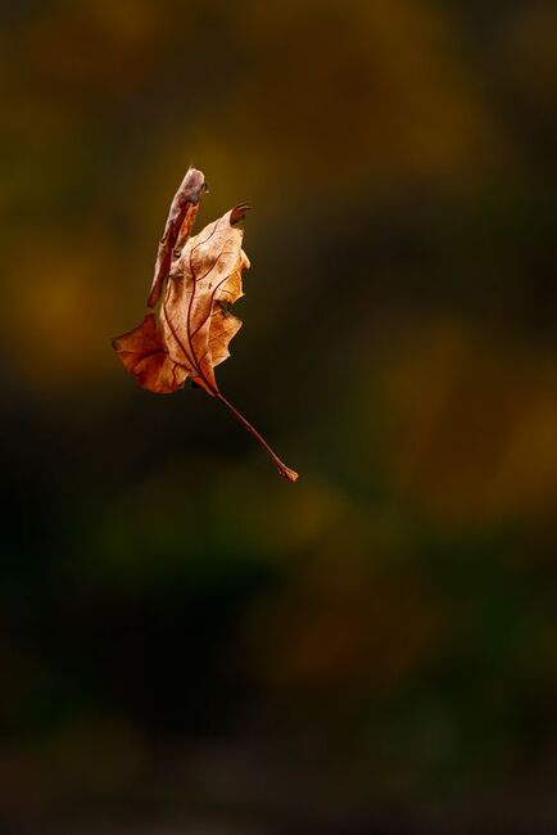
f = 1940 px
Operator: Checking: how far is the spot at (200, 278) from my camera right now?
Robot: The estimated depth of the spot at (200, 278) from the camera is 28.0 inches.
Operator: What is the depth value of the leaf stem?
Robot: Looking through the camera, the leaf stem is about 25.1 inches away.
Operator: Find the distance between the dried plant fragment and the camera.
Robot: Looking through the camera, the dried plant fragment is about 27.5 inches away.
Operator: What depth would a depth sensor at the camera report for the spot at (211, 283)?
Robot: The spot at (211, 283) lies at roughly 27.9 inches from the camera.
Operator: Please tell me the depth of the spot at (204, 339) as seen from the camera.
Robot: The camera sees the spot at (204, 339) at a depth of 26.8 inches.
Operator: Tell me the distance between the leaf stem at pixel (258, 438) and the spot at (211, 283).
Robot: As the crow flies, the leaf stem at pixel (258, 438) to the spot at (211, 283) is 3.6 inches.
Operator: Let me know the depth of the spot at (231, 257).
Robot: Relative to the camera, the spot at (231, 257) sits at a depth of 27.9 inches.
